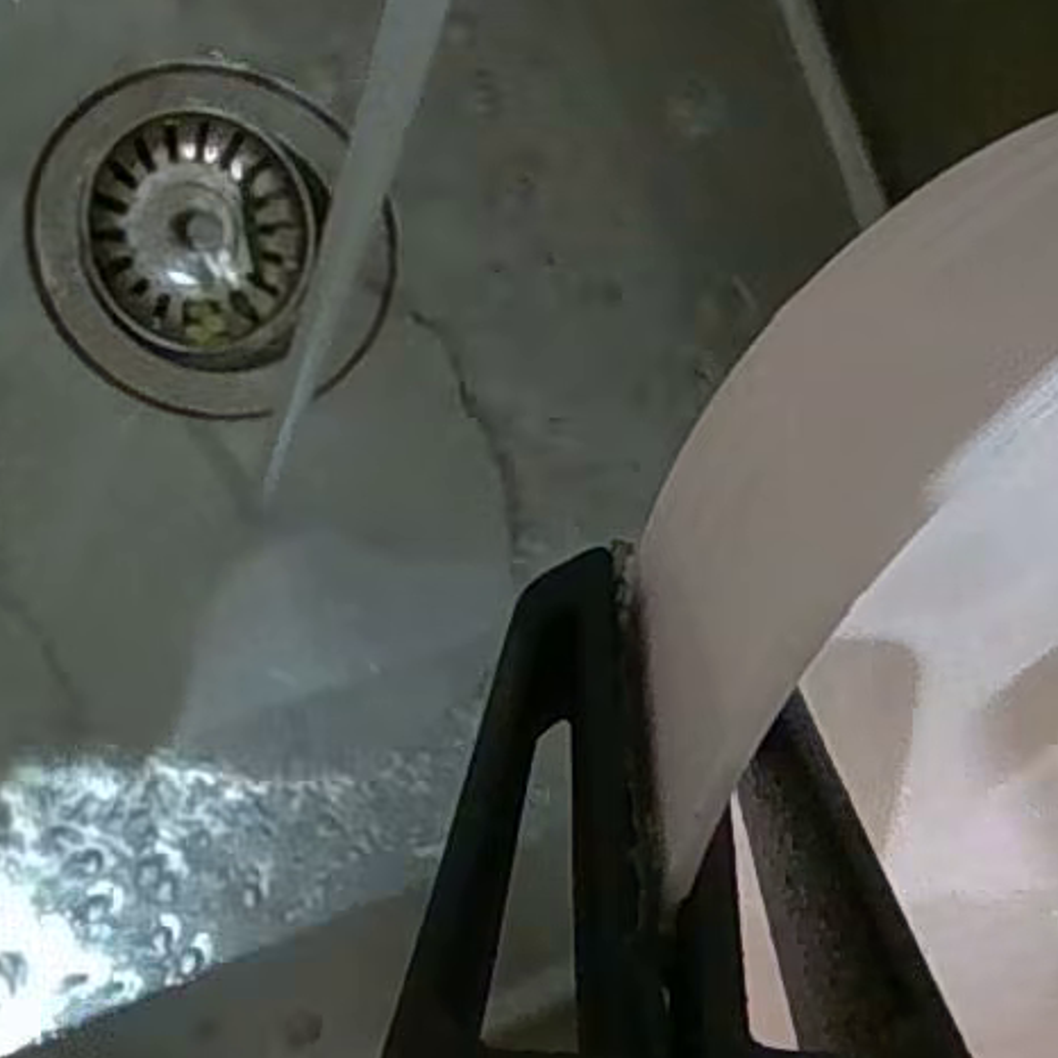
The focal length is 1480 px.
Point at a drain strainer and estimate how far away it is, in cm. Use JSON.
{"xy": [178, 196], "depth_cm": 48.3}
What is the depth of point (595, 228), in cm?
51.2
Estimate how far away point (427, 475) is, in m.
0.49
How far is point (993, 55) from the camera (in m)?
0.46
